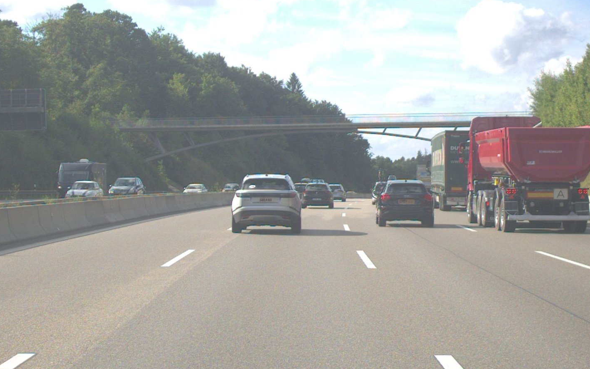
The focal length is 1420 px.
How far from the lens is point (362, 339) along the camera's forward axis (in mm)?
13572

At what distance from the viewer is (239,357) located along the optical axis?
12.1m

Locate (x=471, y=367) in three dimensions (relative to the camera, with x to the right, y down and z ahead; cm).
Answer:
(145, 148, 1161)

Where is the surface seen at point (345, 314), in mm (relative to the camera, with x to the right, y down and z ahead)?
(555, 1431, 15773)

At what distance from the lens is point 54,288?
1917cm

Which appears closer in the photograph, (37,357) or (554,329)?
(37,357)

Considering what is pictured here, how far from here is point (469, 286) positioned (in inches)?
787

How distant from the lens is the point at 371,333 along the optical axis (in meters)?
14.0

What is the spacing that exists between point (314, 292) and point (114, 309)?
11.8 ft

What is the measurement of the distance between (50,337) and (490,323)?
15.3 ft

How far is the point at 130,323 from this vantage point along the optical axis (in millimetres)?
14803

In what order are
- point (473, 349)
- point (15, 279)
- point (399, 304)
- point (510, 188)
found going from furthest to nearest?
1. point (510, 188)
2. point (15, 279)
3. point (399, 304)
4. point (473, 349)

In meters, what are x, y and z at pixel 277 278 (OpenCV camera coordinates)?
(-0.26, 1.41, 21.46)

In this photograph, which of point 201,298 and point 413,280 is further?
point 413,280

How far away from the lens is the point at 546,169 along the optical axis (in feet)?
127

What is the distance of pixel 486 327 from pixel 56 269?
10602 millimetres

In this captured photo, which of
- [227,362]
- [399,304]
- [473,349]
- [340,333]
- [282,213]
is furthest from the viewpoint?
[282,213]

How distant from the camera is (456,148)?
68.2 metres

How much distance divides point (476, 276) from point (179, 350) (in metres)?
10.0

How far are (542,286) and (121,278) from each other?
6.21 metres

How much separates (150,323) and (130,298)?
3225 millimetres

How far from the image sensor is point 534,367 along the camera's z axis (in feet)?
37.8

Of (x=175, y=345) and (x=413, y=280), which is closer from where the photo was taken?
(x=175, y=345)
